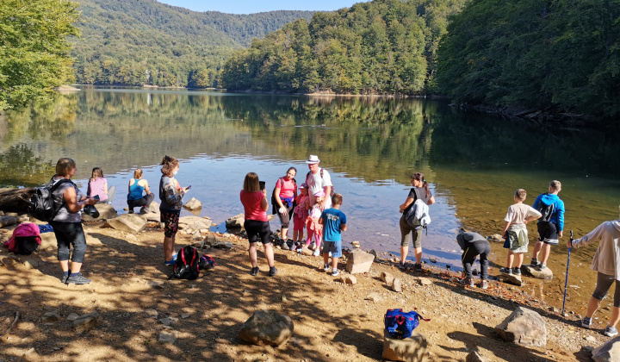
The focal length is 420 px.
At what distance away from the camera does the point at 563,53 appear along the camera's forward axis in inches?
1528

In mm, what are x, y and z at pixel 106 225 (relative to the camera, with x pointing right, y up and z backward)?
(-4747, -1034, -9688)

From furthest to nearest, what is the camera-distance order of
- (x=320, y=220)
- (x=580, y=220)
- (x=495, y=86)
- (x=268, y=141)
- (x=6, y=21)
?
(x=495, y=86)
(x=268, y=141)
(x=6, y=21)
(x=580, y=220)
(x=320, y=220)

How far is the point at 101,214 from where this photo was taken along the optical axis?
11258 millimetres

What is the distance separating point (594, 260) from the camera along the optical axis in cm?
652

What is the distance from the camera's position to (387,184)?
1761 cm

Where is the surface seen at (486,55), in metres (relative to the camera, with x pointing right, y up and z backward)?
(24.07, 17.13, -56.81)

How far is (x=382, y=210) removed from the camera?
45.2 ft

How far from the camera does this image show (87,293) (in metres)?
5.82

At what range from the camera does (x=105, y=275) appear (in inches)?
258

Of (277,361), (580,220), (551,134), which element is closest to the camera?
(277,361)

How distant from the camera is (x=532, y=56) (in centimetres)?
4278

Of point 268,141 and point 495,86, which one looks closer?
point 268,141

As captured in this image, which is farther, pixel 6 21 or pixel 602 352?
pixel 6 21

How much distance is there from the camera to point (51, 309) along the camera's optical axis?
5.25 m

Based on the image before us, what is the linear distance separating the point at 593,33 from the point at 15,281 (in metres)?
40.4

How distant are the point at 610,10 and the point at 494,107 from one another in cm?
2847

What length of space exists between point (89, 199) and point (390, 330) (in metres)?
4.52

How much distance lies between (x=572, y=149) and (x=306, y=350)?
2954cm

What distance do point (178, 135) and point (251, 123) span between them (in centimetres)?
1066

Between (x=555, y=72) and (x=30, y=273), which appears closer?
(x=30, y=273)

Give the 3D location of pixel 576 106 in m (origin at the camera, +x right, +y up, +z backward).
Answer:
(25.41, 7.10, -39.62)

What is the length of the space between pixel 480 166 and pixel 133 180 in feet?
56.1
